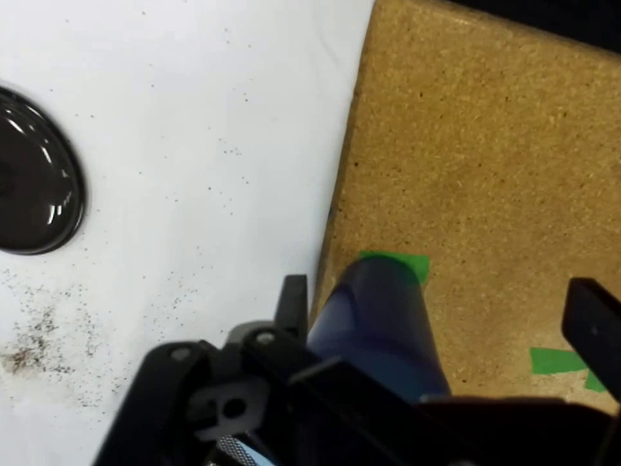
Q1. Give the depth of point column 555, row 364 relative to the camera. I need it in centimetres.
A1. Close to 32.5 cm.

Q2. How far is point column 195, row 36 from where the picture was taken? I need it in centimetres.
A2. 28.5 cm.

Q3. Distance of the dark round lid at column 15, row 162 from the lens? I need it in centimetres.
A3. I'd estimate 34.0 cm.

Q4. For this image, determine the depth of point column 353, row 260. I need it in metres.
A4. I'd estimate 0.323 m.

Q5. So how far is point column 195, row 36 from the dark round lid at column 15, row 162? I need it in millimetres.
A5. Somewhere around 157 mm.

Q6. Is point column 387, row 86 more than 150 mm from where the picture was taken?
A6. yes

